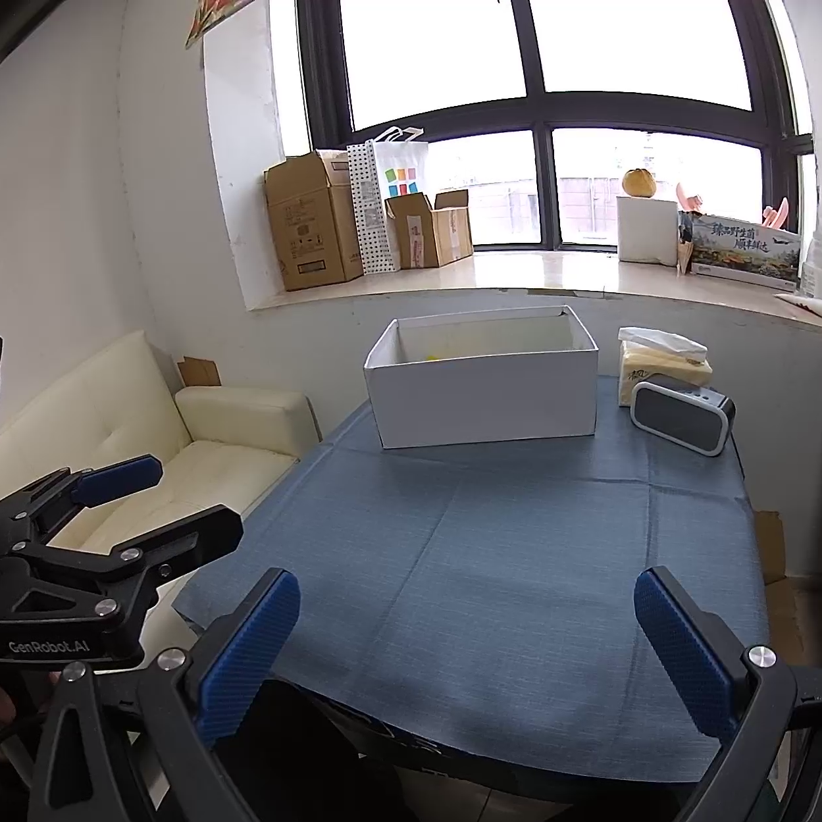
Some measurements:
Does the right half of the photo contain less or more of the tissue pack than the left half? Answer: More
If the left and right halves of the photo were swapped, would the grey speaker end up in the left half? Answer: Yes
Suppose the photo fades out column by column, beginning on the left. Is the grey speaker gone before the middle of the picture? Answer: No
